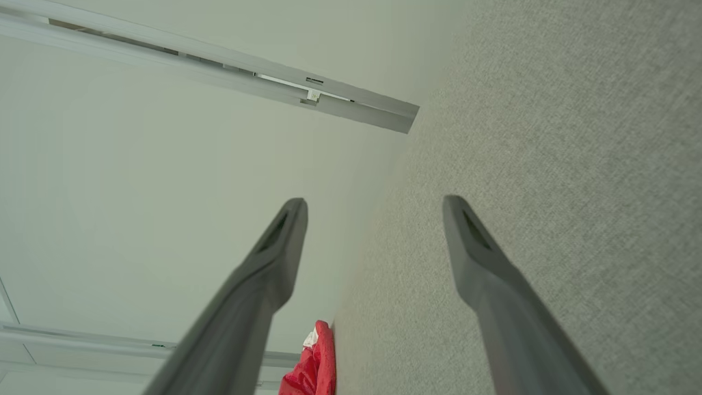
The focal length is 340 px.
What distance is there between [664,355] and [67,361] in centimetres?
174.4

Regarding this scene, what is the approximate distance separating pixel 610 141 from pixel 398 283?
239 millimetres

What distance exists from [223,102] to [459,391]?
69.5 centimetres

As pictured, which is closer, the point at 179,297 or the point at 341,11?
the point at 341,11

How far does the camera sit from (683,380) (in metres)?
0.112

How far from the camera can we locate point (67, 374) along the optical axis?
1278 mm

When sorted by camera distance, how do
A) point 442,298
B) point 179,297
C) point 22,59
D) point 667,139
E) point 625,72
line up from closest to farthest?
point 667,139 → point 625,72 → point 442,298 → point 22,59 → point 179,297

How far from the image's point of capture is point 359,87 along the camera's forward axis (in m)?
0.708

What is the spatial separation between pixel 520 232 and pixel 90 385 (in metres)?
1.712

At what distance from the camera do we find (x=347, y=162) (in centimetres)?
83.2

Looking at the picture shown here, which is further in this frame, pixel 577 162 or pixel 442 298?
pixel 442 298

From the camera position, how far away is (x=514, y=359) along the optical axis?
0.204 feet

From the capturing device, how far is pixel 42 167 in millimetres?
794

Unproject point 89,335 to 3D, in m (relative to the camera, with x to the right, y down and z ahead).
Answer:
(-0.907, 0.482, 1.193)

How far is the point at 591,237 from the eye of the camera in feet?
0.498

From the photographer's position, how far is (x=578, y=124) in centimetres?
16.8

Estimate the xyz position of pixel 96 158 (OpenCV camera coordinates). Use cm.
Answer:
(-59.5, -9.0, 79.1)

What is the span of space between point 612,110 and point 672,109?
0.088 ft

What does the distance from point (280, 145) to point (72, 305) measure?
914 mm

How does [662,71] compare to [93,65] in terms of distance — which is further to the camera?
[93,65]

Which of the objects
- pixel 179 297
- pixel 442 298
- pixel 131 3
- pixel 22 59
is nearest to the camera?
pixel 442 298

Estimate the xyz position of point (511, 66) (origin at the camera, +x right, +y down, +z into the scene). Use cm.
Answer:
(11.4, -9.3, 23.0)

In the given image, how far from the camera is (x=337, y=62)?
2.214ft
